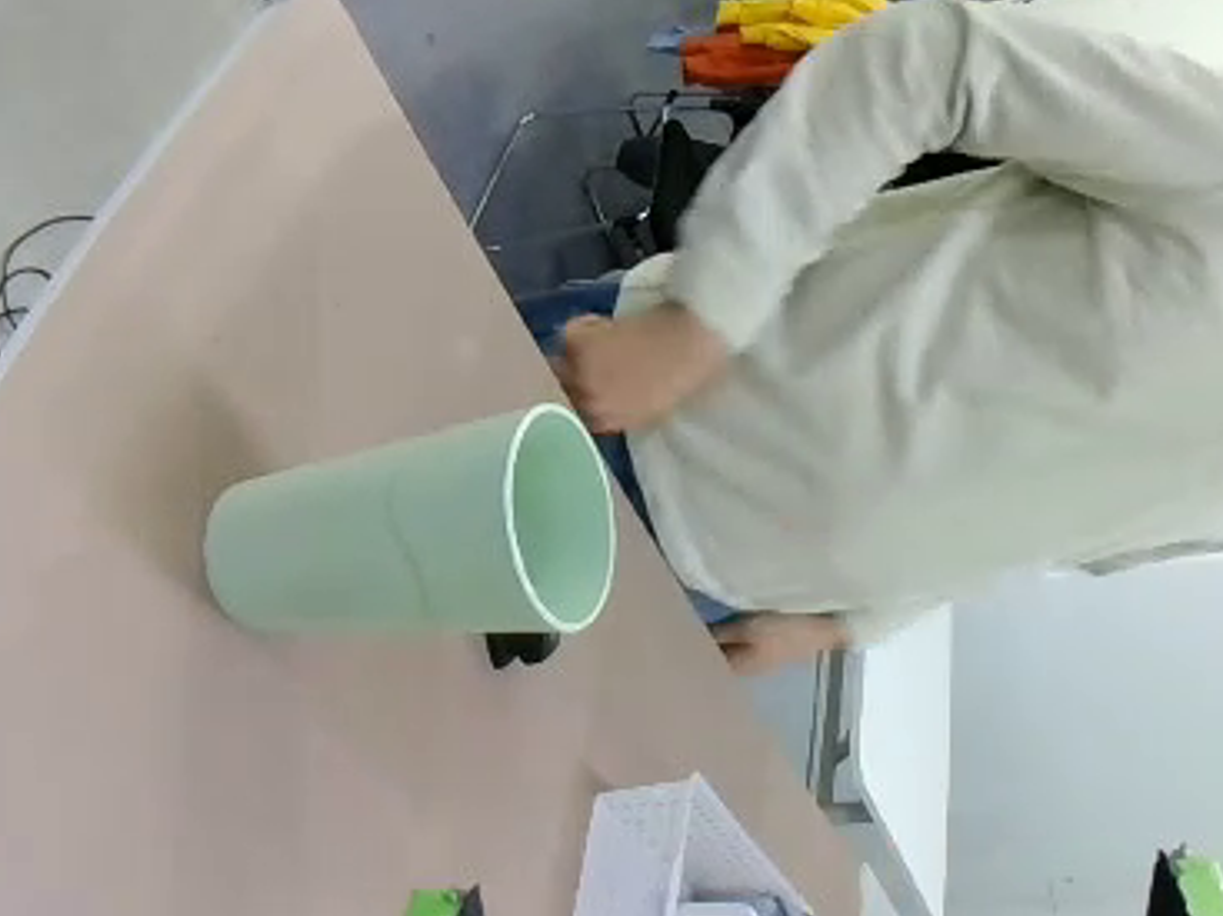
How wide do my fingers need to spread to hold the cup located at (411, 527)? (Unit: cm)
That'd be about 7.5 centimetres.
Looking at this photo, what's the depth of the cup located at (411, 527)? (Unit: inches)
Roughly 17.0 inches from the viewpoint.
